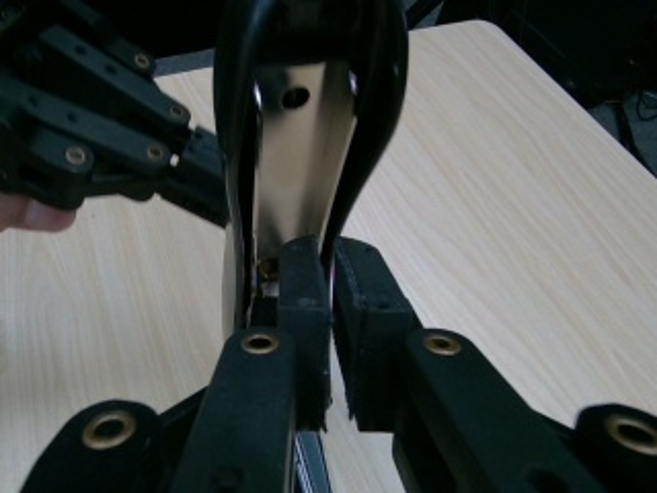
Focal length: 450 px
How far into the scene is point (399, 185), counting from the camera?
around 38.7 cm
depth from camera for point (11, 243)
around 30.0 cm
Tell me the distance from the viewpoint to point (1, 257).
around 29.4 cm
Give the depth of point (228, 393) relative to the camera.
around 6.0 cm
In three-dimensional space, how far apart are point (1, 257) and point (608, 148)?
around 53.5 cm
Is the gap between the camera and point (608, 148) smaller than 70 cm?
yep
